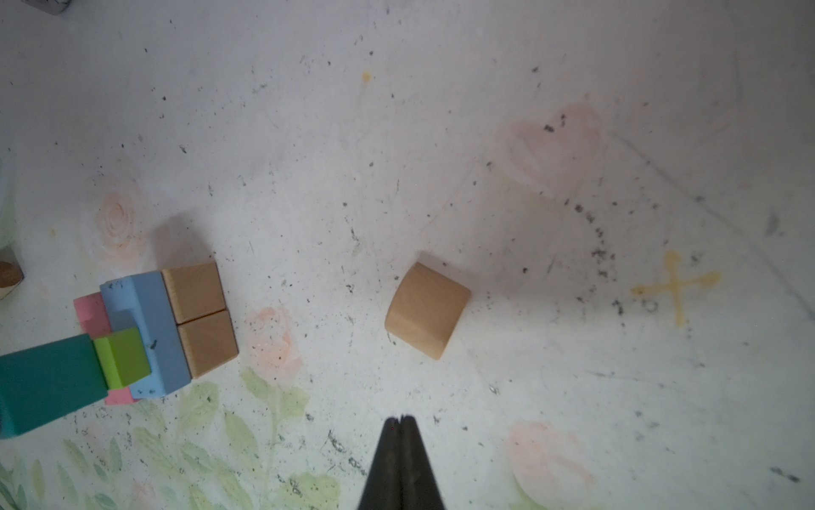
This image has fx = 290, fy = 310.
- What depth would a depth sensor at the camera report for the teal block at 66,376 in m? Format: JSON
- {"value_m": 0.126}
- Let me know the length of the green block at 120,347. I need it in m. Format: JSON
- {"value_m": 0.024}
- Checking: how far is the tan half-round block at 428,303 from my camera right now in m? Format: JSON
- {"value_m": 0.123}
- width of the tan half-round block at 428,303 in m? Format: JSON
- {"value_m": 0.028}
